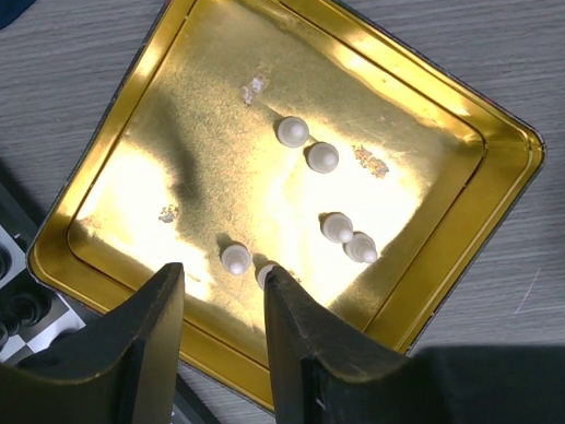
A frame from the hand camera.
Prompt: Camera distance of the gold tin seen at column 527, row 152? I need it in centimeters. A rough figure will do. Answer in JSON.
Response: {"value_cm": 22}

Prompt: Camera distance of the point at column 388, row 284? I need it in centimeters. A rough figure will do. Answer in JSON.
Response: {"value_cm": 27}

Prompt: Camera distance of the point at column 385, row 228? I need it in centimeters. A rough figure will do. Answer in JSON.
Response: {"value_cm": 26}

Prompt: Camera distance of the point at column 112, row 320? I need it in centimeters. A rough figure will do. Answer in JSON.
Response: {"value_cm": 9}

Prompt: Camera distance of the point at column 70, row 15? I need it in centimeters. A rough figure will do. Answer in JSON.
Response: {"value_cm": 23}

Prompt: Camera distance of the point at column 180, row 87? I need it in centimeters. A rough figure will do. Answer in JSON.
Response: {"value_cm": 24}

